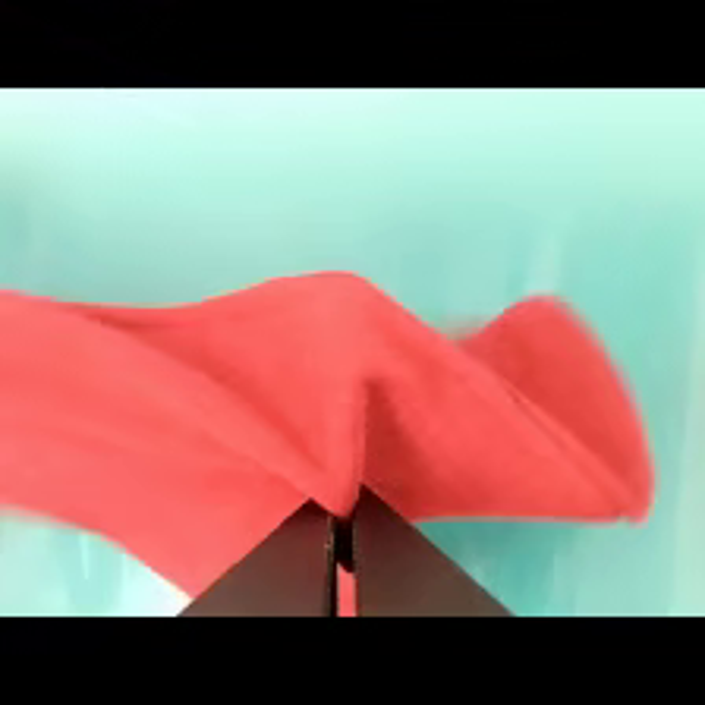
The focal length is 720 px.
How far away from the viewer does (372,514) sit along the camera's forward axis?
146mm

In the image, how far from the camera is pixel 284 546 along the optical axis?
131mm

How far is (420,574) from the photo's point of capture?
118 mm

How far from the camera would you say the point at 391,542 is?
13.0 centimetres

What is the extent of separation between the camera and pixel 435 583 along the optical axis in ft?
0.375

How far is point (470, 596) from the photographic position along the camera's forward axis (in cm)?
11.1

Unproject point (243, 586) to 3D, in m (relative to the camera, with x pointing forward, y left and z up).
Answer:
(0.114, 0.010, -0.031)

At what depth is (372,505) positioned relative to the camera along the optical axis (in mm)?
152

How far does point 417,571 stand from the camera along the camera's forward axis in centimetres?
11.9

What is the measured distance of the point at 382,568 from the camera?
0.121 m
